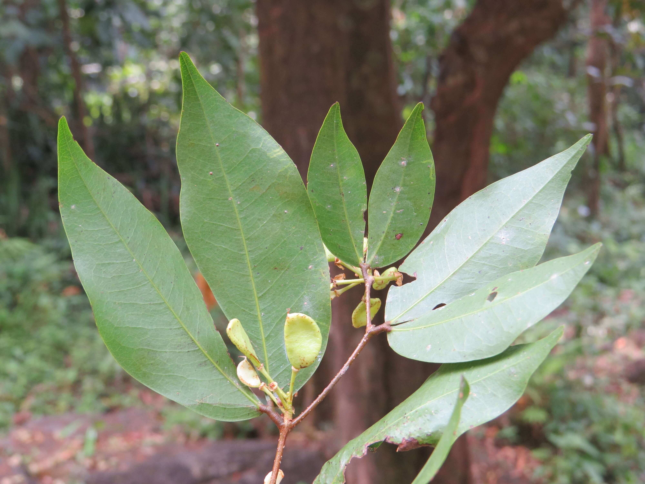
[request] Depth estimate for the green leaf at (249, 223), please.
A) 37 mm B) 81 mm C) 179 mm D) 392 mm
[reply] C)
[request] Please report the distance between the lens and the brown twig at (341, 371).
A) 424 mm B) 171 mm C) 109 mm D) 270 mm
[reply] B)
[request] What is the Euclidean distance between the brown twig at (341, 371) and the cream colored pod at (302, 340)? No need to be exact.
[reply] 13 mm
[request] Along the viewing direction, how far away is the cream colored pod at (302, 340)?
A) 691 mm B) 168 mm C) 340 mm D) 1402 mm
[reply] B)
